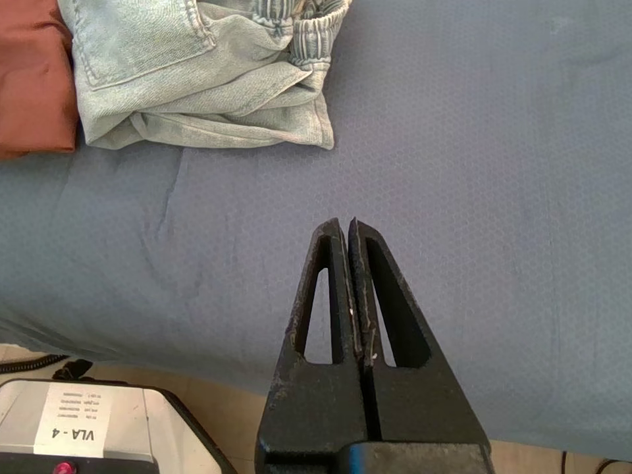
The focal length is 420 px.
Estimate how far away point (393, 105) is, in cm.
54.3
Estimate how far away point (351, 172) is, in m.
0.509
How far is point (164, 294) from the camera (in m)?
0.474
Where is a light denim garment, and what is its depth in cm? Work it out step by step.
Location: (203, 71)
Edge pixels: (74, 74), (326, 74)
Size in the image = 326 - 74 = 252 px
True size ≈ 27.4 cm
Distance = focal length · true size / size in the image = 420 · 27.4 / 252 = 45.7 cm
